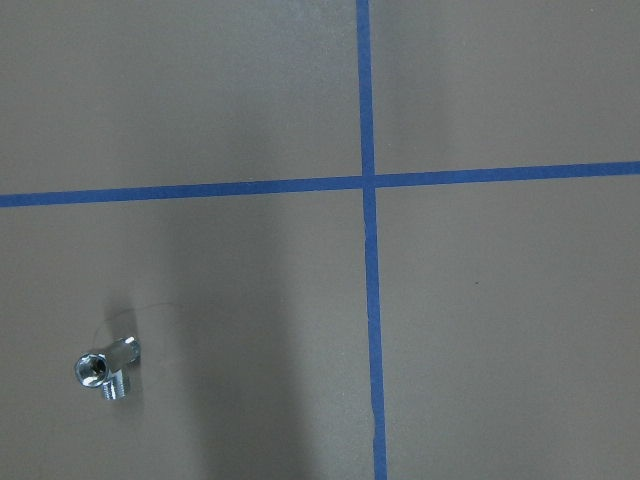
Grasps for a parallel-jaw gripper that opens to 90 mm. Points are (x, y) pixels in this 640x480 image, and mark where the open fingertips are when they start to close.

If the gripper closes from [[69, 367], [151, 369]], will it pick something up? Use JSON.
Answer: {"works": true}

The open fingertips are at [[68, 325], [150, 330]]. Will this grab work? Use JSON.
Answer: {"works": false, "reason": "slips"}

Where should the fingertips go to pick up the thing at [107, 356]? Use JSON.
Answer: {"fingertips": [[73, 374], [150, 363]]}

